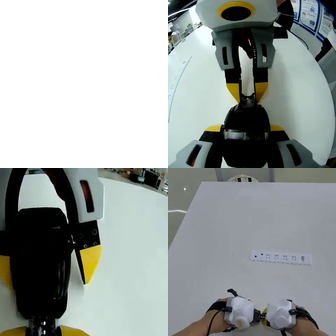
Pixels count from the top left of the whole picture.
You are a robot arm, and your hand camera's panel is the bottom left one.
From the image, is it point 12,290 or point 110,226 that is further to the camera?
point 110,226

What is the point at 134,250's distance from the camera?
0.742 ft

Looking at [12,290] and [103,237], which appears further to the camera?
[103,237]

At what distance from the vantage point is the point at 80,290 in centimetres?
15.4

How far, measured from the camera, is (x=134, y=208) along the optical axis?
357 millimetres

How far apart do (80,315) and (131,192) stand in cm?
48.5

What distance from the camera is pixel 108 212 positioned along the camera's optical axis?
0.980ft

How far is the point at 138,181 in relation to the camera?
3788 millimetres

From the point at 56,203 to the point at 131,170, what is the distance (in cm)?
452.5

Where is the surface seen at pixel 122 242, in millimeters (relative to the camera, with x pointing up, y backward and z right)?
(17, -234, 69)

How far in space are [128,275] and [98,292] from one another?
5.6cm

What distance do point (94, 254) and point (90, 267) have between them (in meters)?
0.014

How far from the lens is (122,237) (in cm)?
24.4

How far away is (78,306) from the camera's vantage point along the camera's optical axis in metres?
0.141

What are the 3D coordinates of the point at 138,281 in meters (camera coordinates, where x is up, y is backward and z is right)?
(-0.039, -0.183, 0.080)

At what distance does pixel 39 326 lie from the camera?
0.101 m

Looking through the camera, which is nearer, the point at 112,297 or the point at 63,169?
the point at 63,169
